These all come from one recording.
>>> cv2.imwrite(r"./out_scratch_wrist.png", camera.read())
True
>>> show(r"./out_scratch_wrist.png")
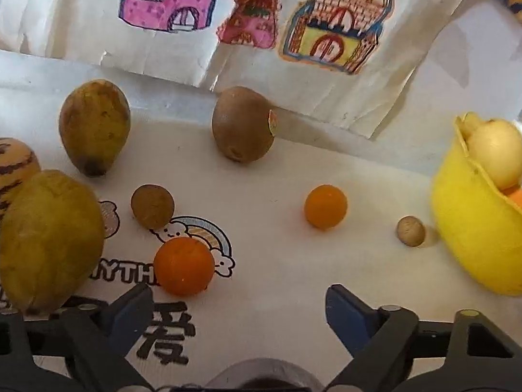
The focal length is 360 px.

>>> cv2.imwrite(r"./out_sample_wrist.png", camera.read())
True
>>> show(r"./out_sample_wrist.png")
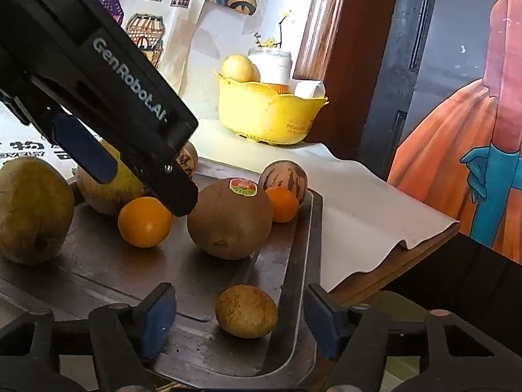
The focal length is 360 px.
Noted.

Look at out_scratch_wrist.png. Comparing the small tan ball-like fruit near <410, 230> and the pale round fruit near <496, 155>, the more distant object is the small tan ball-like fruit.
